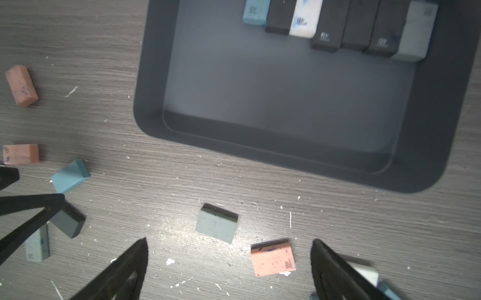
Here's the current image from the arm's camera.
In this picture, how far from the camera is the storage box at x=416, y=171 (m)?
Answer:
0.146m
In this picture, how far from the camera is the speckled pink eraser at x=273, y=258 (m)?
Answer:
0.181m
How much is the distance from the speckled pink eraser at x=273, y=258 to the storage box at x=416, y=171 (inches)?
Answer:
6.0in
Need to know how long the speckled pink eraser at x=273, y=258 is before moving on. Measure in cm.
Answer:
4.4cm
